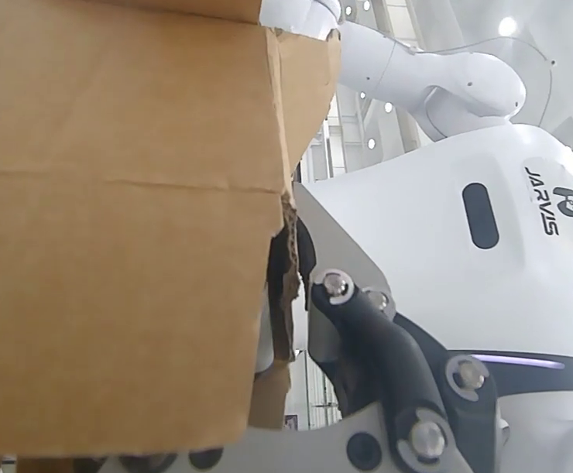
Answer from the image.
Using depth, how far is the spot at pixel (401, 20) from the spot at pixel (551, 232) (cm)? Somewhere around 621.4 centimeters.
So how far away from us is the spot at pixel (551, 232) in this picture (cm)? It's 32.1 centimeters away.
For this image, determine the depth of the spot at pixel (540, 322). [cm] The spot at pixel (540, 322) sits about 32.3 centimeters away.
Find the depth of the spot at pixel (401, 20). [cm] Approximately 532.9 centimeters.
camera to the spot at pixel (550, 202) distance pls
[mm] Around 331 millimeters.
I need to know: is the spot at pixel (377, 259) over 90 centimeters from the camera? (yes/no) No
